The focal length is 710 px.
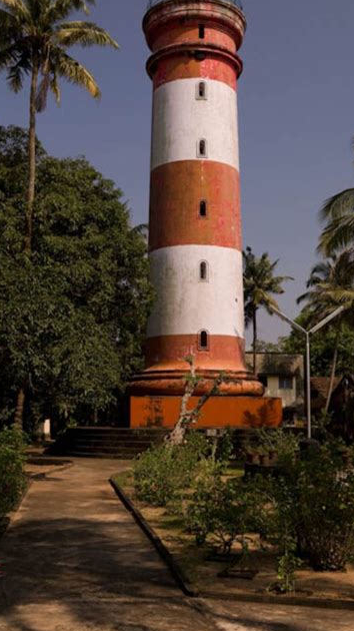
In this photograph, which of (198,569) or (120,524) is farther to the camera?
(120,524)

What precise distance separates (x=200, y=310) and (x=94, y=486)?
11816 mm

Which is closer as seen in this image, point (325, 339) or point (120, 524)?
point (120, 524)

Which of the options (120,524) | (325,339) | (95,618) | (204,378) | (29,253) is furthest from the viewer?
(325,339)

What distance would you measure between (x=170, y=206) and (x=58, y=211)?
684 centimetres

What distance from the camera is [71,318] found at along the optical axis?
19.5 metres

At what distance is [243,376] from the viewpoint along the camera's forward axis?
29.0m

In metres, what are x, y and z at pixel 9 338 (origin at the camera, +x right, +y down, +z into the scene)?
(-4.25, 0.57, 18.22)

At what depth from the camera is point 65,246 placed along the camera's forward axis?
23112 mm

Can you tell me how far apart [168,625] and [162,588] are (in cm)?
145

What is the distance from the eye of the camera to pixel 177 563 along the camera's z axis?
8891mm

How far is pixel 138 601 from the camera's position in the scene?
7368 millimetres

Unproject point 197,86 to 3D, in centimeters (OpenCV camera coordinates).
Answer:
(86, -960, 2955)

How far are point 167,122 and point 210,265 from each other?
646 centimetres

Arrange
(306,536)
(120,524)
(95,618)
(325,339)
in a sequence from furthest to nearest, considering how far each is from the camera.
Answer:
(325,339), (120,524), (306,536), (95,618)

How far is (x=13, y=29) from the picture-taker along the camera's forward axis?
23398 millimetres

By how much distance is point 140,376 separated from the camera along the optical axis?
94.9 feet

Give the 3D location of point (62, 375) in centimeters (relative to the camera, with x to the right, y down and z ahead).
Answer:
(-318, 165, 1997)

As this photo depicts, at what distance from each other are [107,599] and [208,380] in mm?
20244

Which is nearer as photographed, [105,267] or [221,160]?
[105,267]

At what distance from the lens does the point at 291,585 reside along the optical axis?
7.64 metres

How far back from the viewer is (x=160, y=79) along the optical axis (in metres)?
30.4

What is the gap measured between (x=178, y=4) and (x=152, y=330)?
13.8 metres
